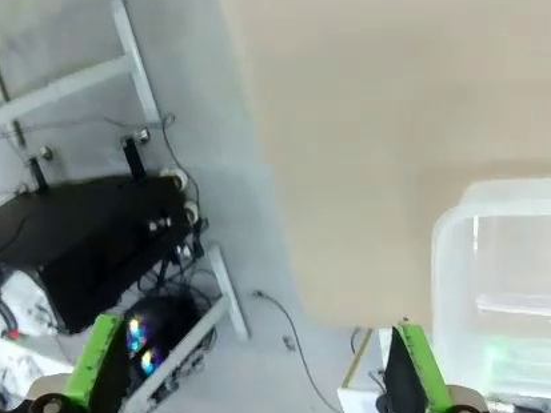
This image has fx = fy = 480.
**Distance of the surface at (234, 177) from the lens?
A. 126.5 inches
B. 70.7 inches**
B.

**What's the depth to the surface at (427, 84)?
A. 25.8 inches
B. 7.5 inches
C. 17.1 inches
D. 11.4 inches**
C.

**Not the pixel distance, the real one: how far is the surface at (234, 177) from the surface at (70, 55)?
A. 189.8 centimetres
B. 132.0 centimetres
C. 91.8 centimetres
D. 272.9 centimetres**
C.

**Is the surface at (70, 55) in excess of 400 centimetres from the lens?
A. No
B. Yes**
A.

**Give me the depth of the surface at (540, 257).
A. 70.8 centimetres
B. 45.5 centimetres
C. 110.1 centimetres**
B.

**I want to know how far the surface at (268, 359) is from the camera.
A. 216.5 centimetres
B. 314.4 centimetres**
A.

